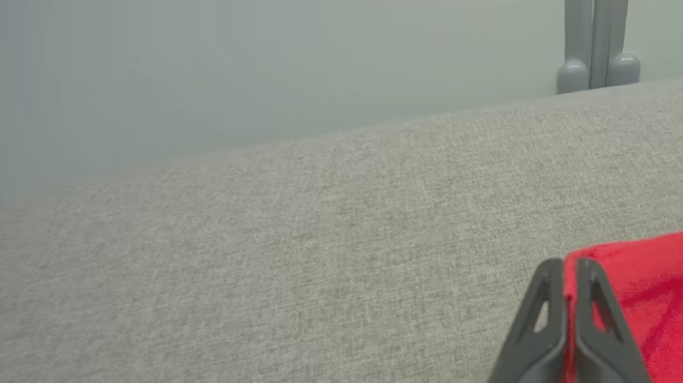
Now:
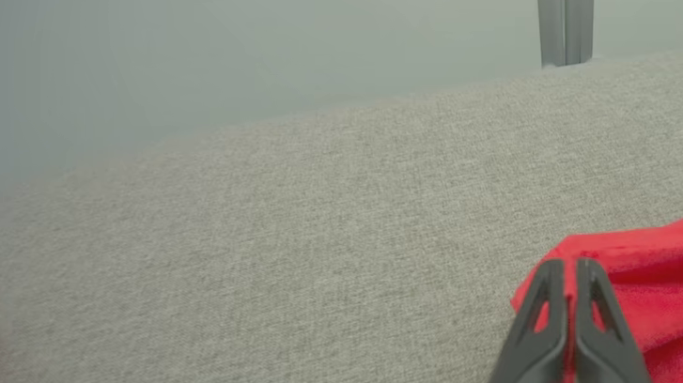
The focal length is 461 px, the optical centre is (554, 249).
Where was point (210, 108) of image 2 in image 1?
[183, 102]
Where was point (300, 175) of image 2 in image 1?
[258, 276]
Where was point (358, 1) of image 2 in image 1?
out of view
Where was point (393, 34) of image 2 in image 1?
[395, 22]
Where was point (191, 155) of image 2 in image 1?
[123, 220]
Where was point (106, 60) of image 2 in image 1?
[59, 47]
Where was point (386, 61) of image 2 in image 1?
[387, 53]
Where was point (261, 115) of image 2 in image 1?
[242, 111]
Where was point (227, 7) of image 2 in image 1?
out of view
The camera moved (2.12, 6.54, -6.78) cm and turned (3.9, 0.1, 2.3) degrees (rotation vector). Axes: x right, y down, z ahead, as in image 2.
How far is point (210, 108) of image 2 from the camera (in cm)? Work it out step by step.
Same point in image 1: (183, 102)
Lens distortion: too large to triangulate
Depth by eye ≈ 54.8 cm
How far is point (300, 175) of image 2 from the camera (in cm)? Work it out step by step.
Same point in image 1: (258, 276)
Lens distortion: small
Without the rotation = (258, 276) rotated by (-3.9, -0.1, -2.3) degrees = (257, 320)
Shift in y = 320 − 175 = 145 px
Pixels from centre = 320 − 249 = 71 px
Depth = (focal length × move down − pixels from centre × move ahead) / shift = (461 × 6.54 − 71 × (-6.78)) / 145 = (3014.94 − (-481.38)) / 145 = 3496.32 / 145 = 24.1 cm
